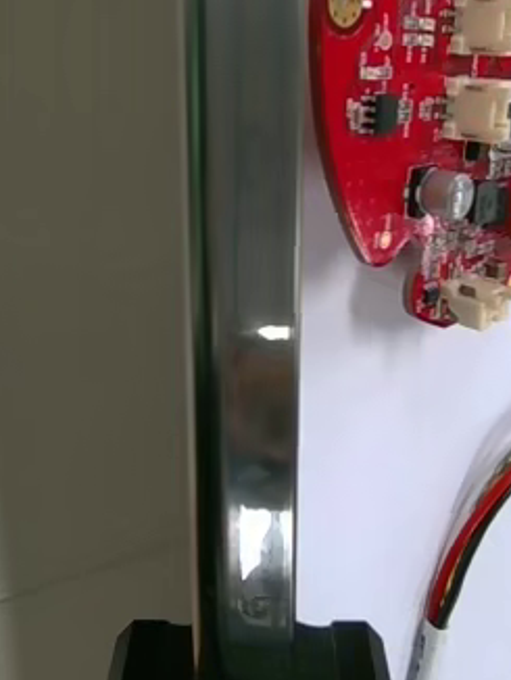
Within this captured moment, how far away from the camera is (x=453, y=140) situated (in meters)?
0.141

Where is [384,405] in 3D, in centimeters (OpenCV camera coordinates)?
(2.7, 1.3, 17.5)

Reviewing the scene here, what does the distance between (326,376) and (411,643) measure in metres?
0.085

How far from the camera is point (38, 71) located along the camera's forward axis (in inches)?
4.40

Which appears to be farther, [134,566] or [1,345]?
[134,566]

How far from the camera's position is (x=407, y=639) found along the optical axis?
0.679ft

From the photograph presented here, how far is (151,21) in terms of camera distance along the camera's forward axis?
0.384 ft

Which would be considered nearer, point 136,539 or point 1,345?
point 1,345

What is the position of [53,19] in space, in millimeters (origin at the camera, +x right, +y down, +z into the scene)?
(-28, -44, 110)

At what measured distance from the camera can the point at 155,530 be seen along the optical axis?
0.150 m

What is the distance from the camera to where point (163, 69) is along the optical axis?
0.121 meters

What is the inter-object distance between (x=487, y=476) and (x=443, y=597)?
3.1 centimetres

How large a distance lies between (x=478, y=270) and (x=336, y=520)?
0.201ft

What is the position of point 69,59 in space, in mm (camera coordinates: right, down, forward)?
(-26, -40, 113)

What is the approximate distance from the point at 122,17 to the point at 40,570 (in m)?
0.089

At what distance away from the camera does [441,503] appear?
199 millimetres

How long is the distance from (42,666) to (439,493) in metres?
0.095

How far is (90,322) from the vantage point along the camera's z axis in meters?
0.129

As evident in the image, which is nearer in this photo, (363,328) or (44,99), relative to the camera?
(44,99)

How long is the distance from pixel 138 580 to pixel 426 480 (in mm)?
73

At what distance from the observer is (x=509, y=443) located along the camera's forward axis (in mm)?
211
